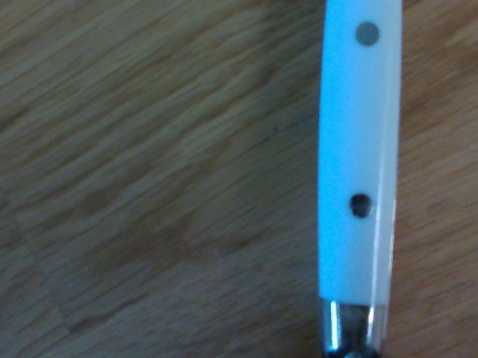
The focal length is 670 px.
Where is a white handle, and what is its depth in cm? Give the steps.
Pixel: (360, 129)
Endpoints: (318, 123), (398, 126)
Size in pixels = √((398 − 318)² + (126 − 123)²) = 80 px
Actual size ≈ 1.5 cm
Depth = focal length × actual size / size in pixels = 670 × 1.5 / 80 = 12.6 cm
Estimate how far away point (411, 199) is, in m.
0.15
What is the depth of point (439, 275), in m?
0.14
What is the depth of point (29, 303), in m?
0.15
